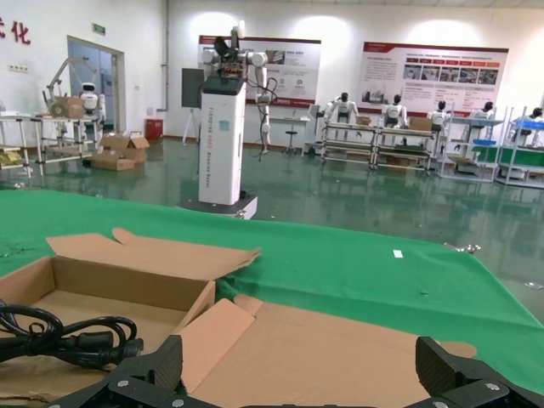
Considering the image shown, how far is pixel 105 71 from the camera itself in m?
6.10

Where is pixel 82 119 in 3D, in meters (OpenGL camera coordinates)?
(-2.759, 1.246, -4.749)

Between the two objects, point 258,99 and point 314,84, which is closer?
point 258,99

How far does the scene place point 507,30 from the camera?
5.93 metres

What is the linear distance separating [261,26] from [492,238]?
556.9 cm

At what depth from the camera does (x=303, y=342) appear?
39.9cm

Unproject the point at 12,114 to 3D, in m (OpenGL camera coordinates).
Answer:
(-3.195, 1.121, -4.022)

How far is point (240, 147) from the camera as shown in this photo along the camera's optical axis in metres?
2.65

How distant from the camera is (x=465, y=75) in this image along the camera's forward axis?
20.284 feet

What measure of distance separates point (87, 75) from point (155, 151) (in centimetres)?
170.5

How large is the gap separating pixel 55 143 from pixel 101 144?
689mm

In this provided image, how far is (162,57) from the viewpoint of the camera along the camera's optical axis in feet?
23.19

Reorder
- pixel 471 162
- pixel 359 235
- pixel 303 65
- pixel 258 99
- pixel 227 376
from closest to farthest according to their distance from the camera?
pixel 227 376
pixel 359 235
pixel 258 99
pixel 471 162
pixel 303 65

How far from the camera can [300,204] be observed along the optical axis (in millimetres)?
3808

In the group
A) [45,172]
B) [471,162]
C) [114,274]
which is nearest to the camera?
[114,274]

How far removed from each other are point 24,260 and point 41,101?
5682mm

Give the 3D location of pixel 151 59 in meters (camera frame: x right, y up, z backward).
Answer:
(-2.518, 3.031, -6.819)

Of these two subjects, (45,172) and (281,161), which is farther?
(281,161)

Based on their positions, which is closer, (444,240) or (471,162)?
(444,240)

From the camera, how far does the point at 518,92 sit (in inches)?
240.25

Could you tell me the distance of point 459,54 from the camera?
6123 millimetres

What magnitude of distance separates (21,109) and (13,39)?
923 millimetres

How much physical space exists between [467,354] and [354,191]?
422.2 centimetres
